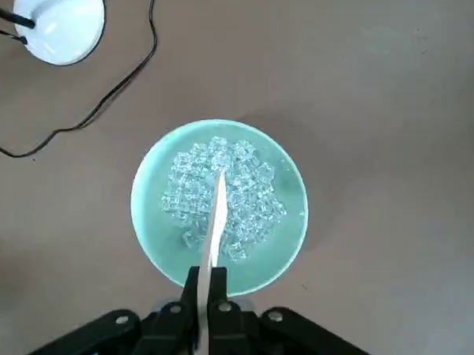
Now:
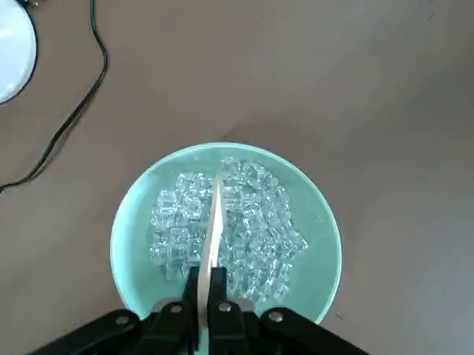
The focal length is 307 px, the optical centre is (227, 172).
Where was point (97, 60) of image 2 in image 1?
[148, 41]
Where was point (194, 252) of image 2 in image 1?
[196, 206]
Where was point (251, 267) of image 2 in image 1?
[239, 227]
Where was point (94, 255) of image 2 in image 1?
[117, 198]
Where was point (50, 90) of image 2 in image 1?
[107, 60]
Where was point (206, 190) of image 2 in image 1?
[214, 159]
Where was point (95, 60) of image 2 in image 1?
[146, 41]
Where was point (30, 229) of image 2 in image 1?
[71, 169]
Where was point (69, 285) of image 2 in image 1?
[94, 218]
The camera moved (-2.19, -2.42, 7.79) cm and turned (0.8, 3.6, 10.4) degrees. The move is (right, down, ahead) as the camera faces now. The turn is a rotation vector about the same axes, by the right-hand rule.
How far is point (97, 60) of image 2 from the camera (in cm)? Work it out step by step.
Same point in image 1: (148, 41)
Lens distortion: small
With the camera's turn undone = (148, 41) rotated by (-0.8, -3.6, -10.4) degrees = (105, 62)
Shift in x = 105 − 97 = 8 px, too small to triangulate
Depth ≈ 34.6 cm
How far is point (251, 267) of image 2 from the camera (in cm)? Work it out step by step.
Same point in image 1: (239, 227)
Lens distortion: small
With the camera's turn undone = (239, 227) rotated by (-0.8, -3.6, -10.4) degrees = (230, 230)
Shift in y = 230 − 267 = -37 px
Pixels from centre = 230 − 172 = 58 px
Depth = (focal length × move down − pixels from centre × move ahead) / shift = (307 × (-2.42) − 58 × 7.79) / (-37) = (-742.94 − 451.82) / (-37) = -1194.76 / (-37) = 32.3 cm
